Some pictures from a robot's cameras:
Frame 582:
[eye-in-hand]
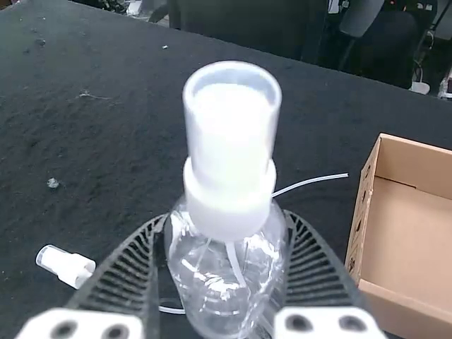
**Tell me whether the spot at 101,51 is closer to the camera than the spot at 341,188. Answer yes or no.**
No

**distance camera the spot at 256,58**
About 0.449 m

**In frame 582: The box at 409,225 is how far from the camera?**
About 0.297 m

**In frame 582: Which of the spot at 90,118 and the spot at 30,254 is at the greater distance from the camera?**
The spot at 90,118

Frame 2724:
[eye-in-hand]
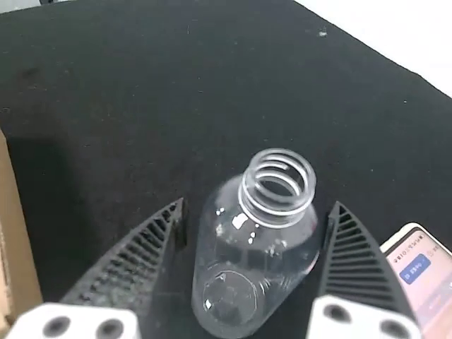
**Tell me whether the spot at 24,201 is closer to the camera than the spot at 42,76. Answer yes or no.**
Yes

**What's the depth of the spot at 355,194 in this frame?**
About 0.226 m

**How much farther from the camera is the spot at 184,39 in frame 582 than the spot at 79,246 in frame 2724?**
0.291 m

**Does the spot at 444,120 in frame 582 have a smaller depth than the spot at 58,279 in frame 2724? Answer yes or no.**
No

